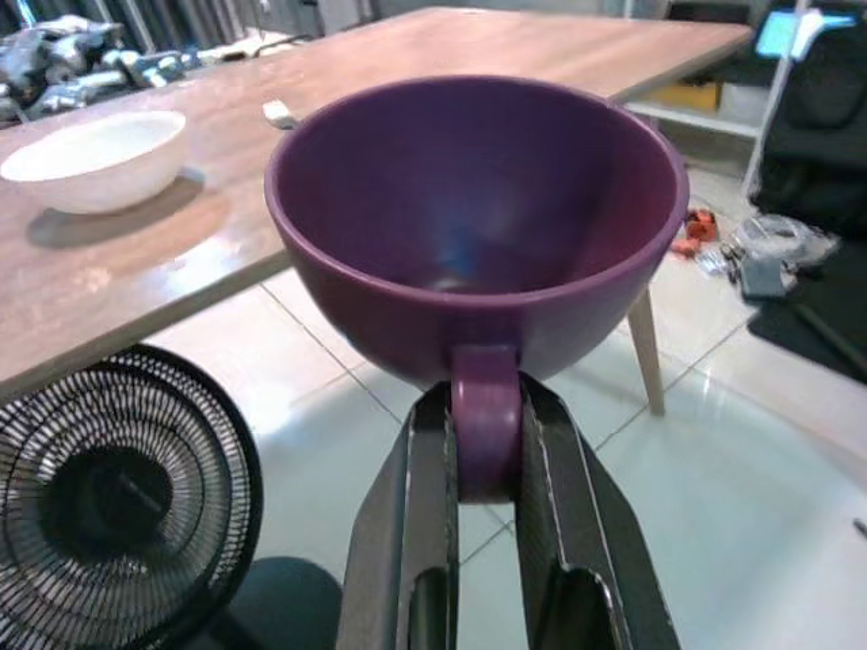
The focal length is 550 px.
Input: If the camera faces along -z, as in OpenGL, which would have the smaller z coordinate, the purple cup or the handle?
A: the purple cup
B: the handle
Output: A
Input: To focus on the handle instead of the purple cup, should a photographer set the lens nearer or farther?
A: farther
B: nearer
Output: B
